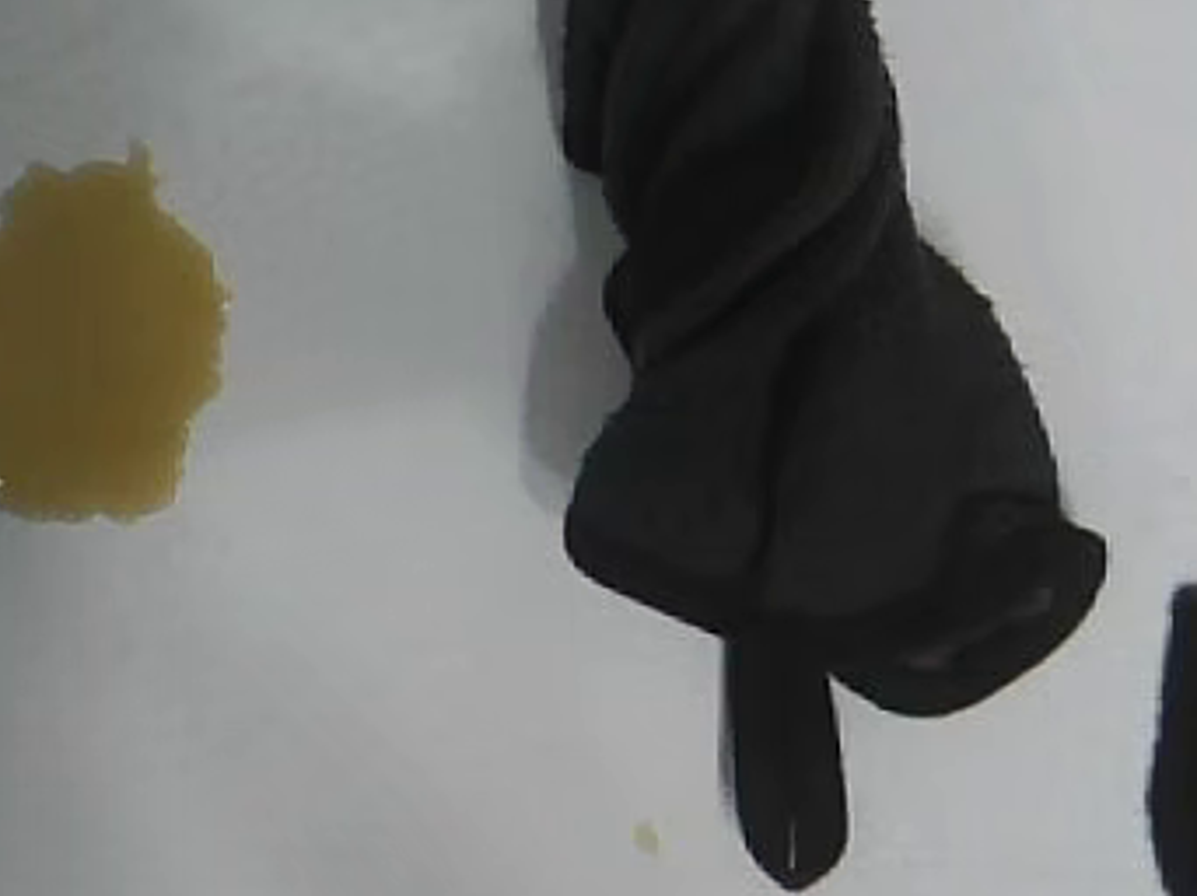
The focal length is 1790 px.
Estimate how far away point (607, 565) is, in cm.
25.0
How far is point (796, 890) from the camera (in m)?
0.27
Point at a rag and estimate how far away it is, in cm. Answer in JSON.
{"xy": [778, 274], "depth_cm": 23.6}
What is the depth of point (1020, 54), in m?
0.26
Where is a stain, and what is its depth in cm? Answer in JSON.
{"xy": [82, 341], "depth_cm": 29.0}
